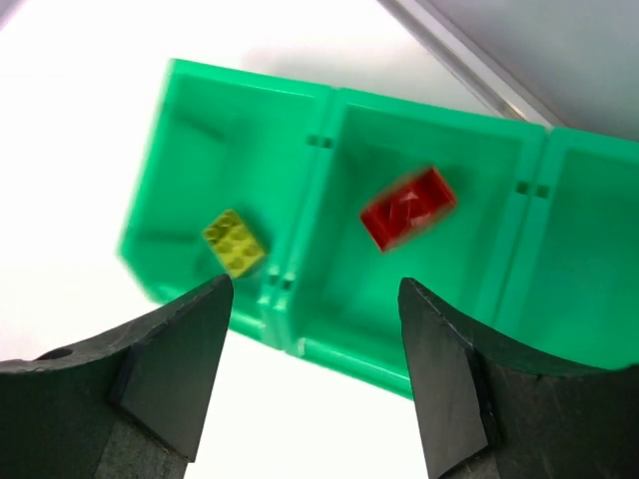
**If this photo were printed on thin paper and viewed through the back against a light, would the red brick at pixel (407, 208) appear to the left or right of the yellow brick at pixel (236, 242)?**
left

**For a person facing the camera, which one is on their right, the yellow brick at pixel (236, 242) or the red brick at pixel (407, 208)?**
the yellow brick

